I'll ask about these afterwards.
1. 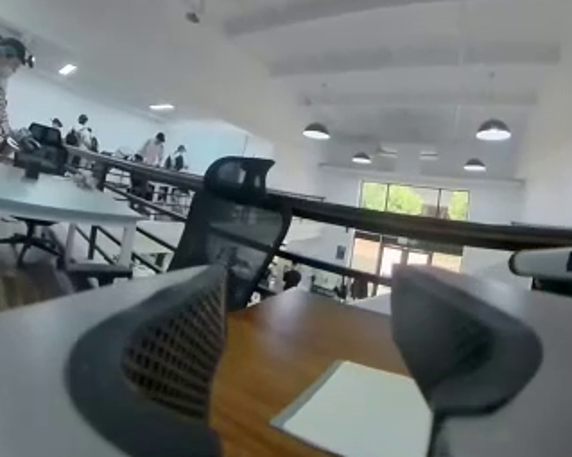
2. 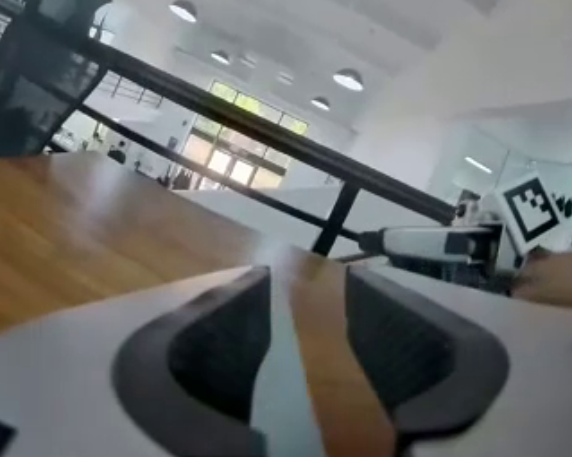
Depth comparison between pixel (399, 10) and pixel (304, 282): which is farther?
Pixel (399, 10).
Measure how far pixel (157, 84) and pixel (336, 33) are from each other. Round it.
16 ft.
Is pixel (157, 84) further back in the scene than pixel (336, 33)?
No.
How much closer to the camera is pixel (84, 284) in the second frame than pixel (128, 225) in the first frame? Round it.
4 ft.
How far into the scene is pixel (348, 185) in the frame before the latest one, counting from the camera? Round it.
18 ft.
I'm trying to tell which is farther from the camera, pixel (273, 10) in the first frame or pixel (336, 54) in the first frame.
Pixel (336, 54) in the first frame.
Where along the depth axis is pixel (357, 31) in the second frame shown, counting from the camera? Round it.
13 ft.
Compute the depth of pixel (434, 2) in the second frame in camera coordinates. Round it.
8 ft.
